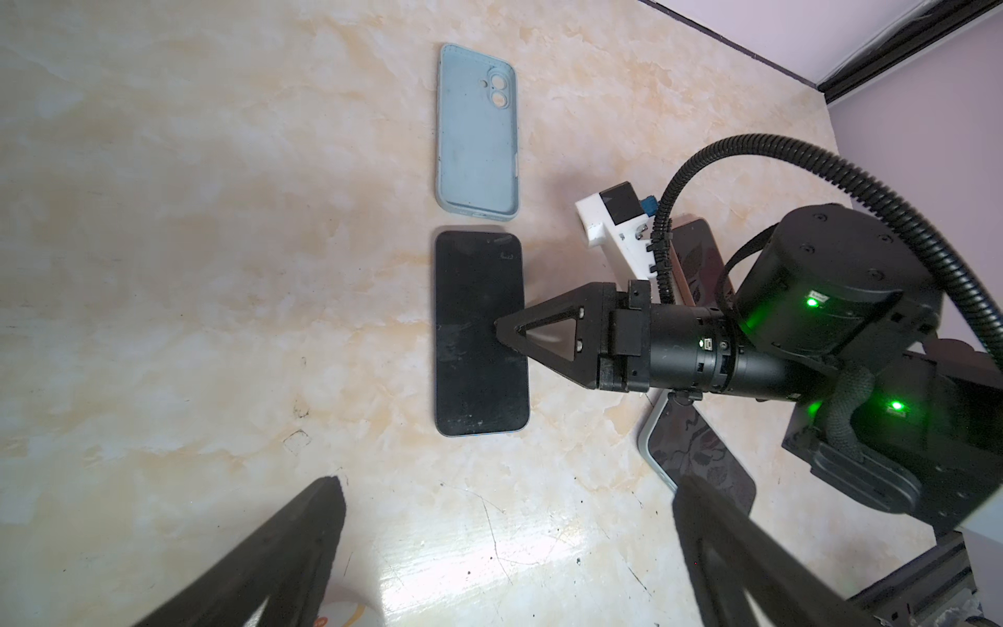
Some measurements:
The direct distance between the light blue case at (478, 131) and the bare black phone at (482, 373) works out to 20 centimetres.
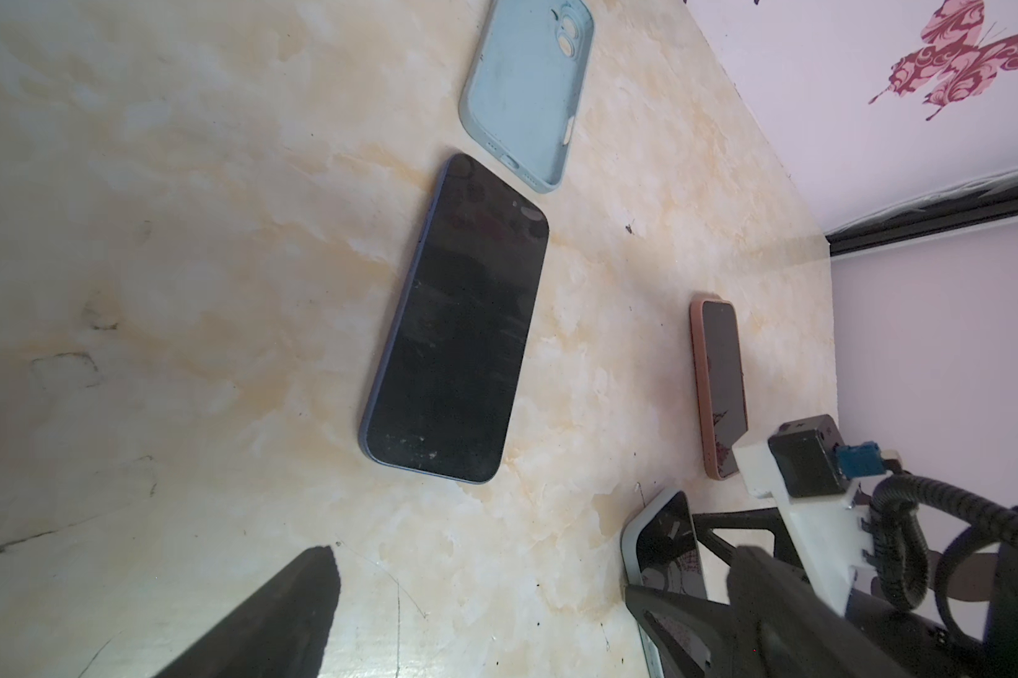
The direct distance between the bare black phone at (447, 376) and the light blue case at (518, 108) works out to 16 centimetres.
